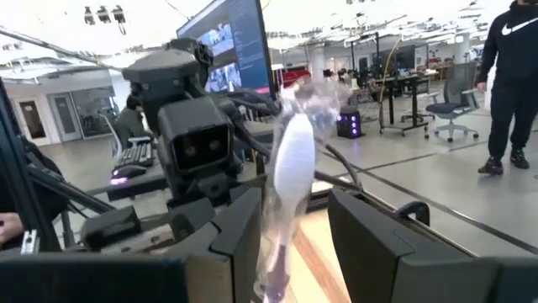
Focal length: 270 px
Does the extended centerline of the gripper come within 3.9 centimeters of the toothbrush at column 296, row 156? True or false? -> True
